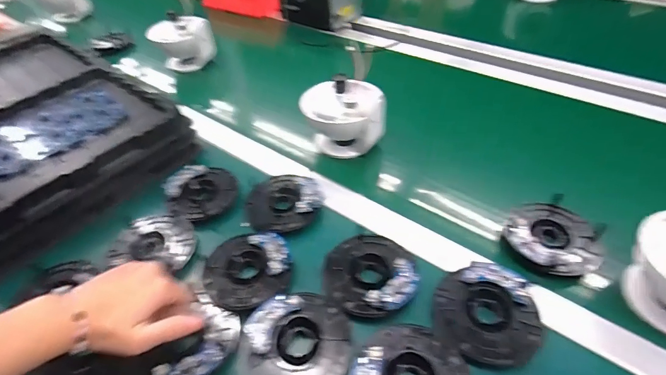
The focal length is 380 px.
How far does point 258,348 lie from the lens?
37.1 centimetres

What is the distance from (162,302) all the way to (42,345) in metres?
0.083

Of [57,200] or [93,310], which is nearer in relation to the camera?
[93,310]

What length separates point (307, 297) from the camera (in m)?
0.398

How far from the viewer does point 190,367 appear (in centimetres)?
35.4

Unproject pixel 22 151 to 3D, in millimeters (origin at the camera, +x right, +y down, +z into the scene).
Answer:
(-466, -54, 569)

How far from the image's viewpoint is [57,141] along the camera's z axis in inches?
23.27

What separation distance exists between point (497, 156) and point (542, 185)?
0.440ft

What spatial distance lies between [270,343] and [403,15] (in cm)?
168.8

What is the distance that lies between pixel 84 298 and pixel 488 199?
0.990 meters

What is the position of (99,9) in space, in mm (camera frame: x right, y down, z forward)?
(-729, -558, 1186)

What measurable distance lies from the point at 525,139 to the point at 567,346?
74.1 cm

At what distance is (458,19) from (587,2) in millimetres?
641

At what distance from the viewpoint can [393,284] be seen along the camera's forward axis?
15.74 inches

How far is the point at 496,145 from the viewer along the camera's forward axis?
40.55 inches

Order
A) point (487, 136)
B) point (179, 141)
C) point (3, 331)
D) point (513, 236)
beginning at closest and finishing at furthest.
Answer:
point (3, 331), point (513, 236), point (179, 141), point (487, 136)

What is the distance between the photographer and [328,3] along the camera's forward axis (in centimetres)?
88.5

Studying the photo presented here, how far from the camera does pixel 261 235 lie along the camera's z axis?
0.465 meters

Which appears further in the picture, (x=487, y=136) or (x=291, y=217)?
(x=487, y=136)

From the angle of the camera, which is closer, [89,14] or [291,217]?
[291,217]

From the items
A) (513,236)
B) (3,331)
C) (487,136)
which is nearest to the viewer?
(3,331)

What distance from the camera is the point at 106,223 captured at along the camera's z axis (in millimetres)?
549

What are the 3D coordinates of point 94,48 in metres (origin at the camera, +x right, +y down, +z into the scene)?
(-0.580, -0.337, 0.923)
